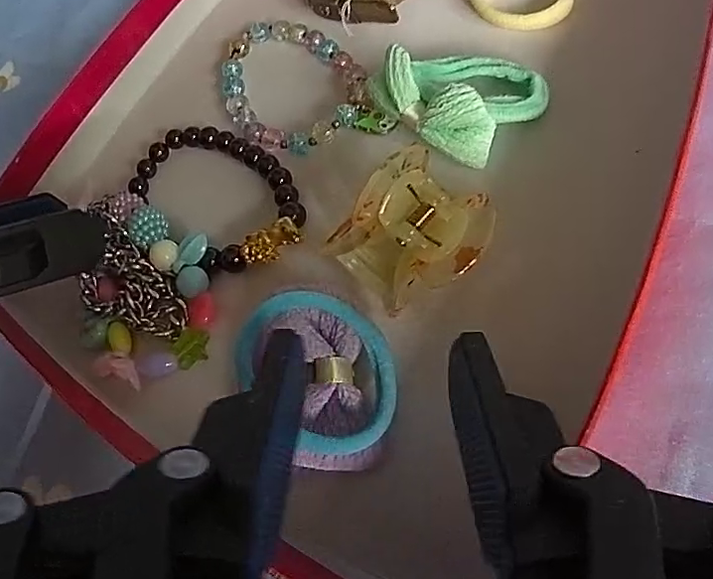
(1) So which is further, the spot at pixel (x=88, y=103) or the tray at (x=591, y=204)? Answer in a sentence.
Solution: The spot at pixel (x=88, y=103) is more distant.
(2) What's the 3D distance the tray at (x=591, y=204) to the spot at pixel (x=202, y=541)? Give it in m. Tell me briefly.
Solution: Straight line: 0.123m.
(3) Is the spot at pixel (x=202, y=541) less than 0.04m from the camera? (yes/no)
Solution: No.
(4) The spot at pixel (x=17, y=443) — depth? Give it in m. Tell me briefly.
Solution: Close to 0.191m.
(5) Determine whether the spot at pixel (x=344, y=34) is positioned farther from the camera than the spot at pixel (x=223, y=356). (yes/no)
Solution: Yes.
(6) Tell me the distance from the camera to the spot at pixel (x=22, y=526). Give it in m. Tell me briefly.
Solution: About 0.068m.
